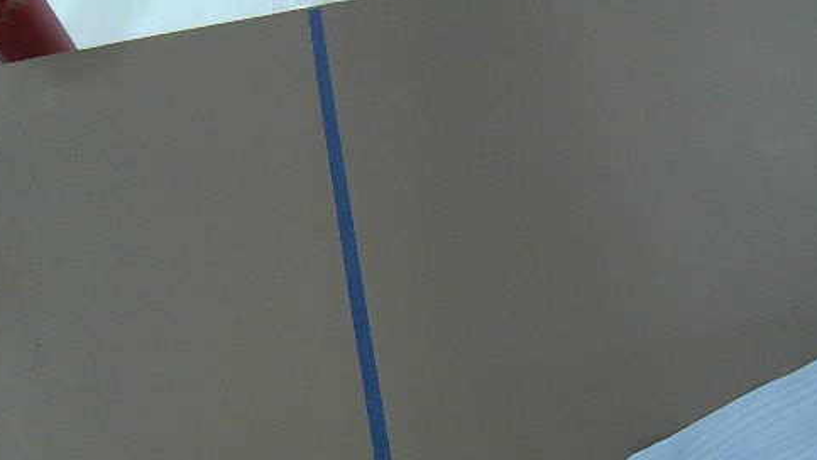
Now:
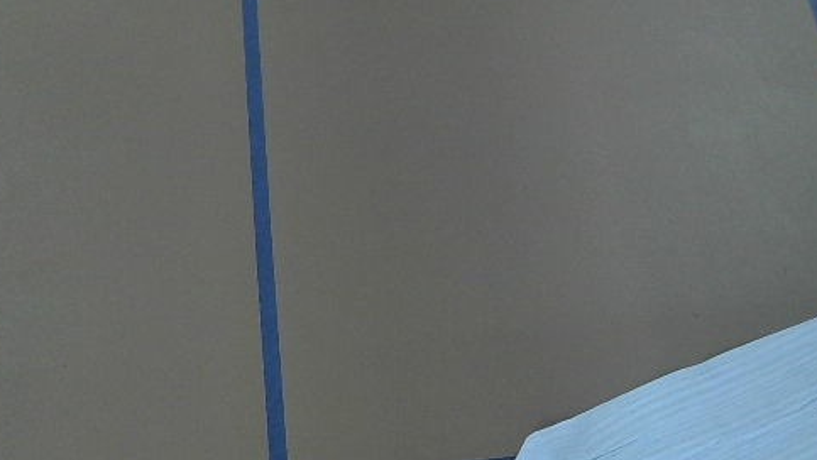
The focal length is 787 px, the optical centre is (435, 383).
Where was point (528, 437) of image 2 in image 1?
[627, 459]
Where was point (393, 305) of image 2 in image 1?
[483, 343]
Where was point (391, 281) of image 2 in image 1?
[479, 321]
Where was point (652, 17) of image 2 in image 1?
[706, 43]
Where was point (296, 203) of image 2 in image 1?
[384, 257]
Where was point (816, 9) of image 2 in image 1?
out of view
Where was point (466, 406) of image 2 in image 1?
[563, 434]
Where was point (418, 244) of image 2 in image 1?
[502, 283]
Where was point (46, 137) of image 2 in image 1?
[152, 220]
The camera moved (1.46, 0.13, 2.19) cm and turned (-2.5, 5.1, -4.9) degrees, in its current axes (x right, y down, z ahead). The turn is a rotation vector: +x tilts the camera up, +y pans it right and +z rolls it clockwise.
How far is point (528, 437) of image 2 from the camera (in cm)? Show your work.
In image 1: (627, 459)
Lens distortion: small
Corrected for the turn = (627, 459) rotated by (2.5, -5.1, 4.9) degrees = (548, 436)
Parallax in x = 548 - 528 = 20 px
Pixels from centre = 548 - 435 = 113 px
Depth = (focal length * move right - pixels from centre * move ahead) / parallax = (787 * 1.46 - 113 * 2.19) / 20 = (1149.02 - 247.47) / 20 = 901.55 / 20 = 45.1 cm
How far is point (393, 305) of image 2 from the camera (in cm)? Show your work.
In image 1: (483, 343)
Lens distortion: small
Corrected for the turn = (483, 343) rotated by (2.5, -5.1, 4.9) degrees = (418, 310)
Parallax in x = 418 - 393 = 25 px
Pixels from centre = 418 - 435 = -17 px
Depth = (focal length * move right - pixels from centre * move ahead) / parallax = (787 * 1.46 - (-17) * 2.19) / 25 = (1149.02 - (-37.23)) / 25 = 1186.25 / 25 = 47.5 cm
